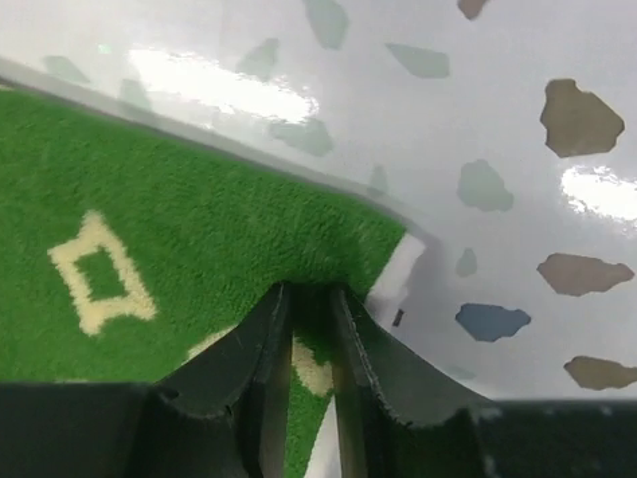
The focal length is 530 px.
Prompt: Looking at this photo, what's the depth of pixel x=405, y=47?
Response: Roughly 120 millimetres from the viewpoint.

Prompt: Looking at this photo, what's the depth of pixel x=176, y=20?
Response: Roughly 133 millimetres from the viewpoint.

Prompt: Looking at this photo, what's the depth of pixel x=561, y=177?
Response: Roughly 122 millimetres from the viewpoint.

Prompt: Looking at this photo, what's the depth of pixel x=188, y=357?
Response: Roughly 164 millimetres from the viewpoint.

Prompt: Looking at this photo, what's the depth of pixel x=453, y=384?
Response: Roughly 79 millimetres from the viewpoint.

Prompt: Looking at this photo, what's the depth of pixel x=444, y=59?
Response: Roughly 119 millimetres from the viewpoint.

